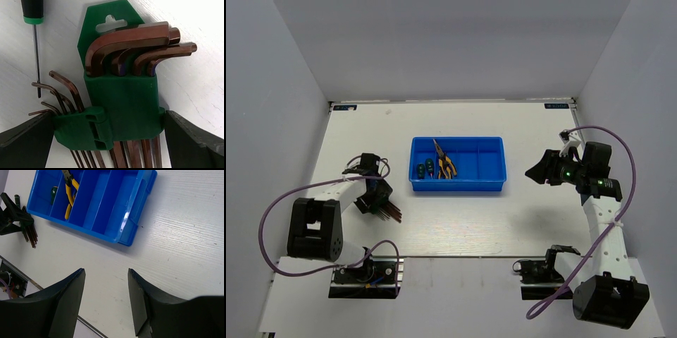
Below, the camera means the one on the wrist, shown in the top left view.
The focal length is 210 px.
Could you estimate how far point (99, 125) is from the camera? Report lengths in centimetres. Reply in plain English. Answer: The camera is separated from point (99, 125) by 12.9 cm.
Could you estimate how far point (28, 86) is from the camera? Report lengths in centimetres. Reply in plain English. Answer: The camera is separated from point (28, 86) by 13.8 cm.
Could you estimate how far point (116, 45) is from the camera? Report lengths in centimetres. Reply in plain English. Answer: The camera is separated from point (116, 45) by 11.1 cm.
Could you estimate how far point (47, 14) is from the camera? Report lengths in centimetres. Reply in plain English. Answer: The camera is separated from point (47, 14) by 11.5 cm.
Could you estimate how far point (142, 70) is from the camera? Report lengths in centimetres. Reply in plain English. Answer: The camera is separated from point (142, 70) by 12.1 cm.
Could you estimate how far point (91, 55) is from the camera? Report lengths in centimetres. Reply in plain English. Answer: The camera is separated from point (91, 55) by 11.5 cm.
